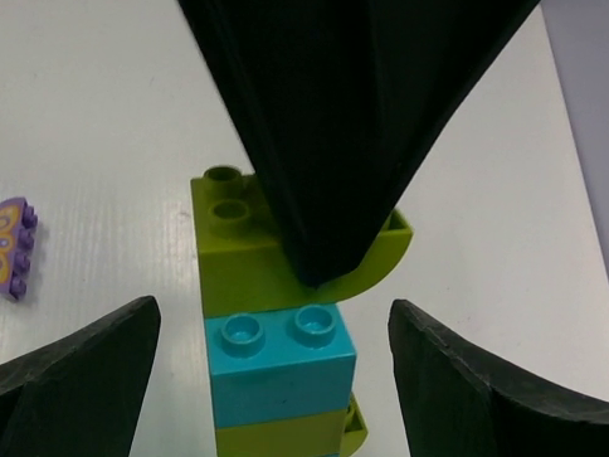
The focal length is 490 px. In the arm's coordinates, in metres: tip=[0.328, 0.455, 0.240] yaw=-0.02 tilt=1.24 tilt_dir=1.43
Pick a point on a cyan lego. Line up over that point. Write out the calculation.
Cyan lego: pixel (281, 364)
Spot straight below the gripper: (271, 309)
Offset right in the picture ≈ -0.011 m (measured in the arm's xy plane; from this camera angle, the point appears right of the landing spot)
Offset up in the picture ≈ -0.021 m
Picture right, in the arm's axes = (cos(yaw), sin(yaw)) = (cos(-0.02), sin(-0.02)) = (1.000, -0.020)
Picture up, in the arm's axes = (-sin(yaw), cos(yaw)) = (0.020, 1.000)
Move = offset right × picture right + offset up × picture up = -0.011 × (1.000, -0.020) + (-0.021) × (0.020, 1.000) = (-0.011, -0.021) m
New position = tip + move = (0.328, 0.455) + (-0.011, -0.021) = (0.317, 0.434) m
Length of the move = √((-0.011)² + (-0.021)²) = 0.024 m
Lined up before the move (within 0.02 m)? 0.024 ≥ 0.02, so no
